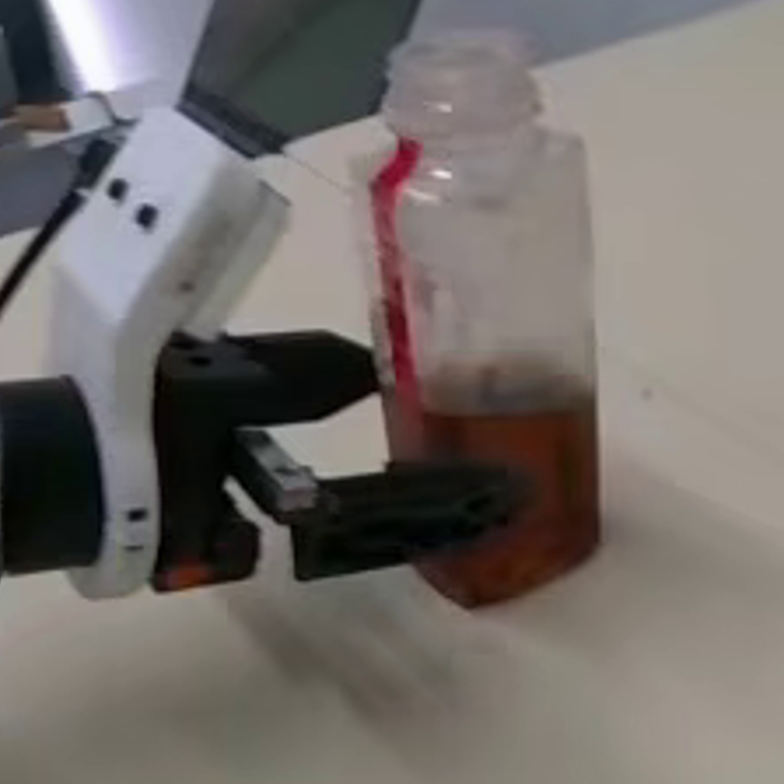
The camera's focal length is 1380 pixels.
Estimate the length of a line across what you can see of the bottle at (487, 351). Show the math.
Real size ≈ 15.6 cm
Edges: (457, 38), (512, 595)
Size in the image = √((512 - 457)² + (595 - 38)²) = 560 px
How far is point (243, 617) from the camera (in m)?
0.412
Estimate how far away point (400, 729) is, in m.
0.364
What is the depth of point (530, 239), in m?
0.348
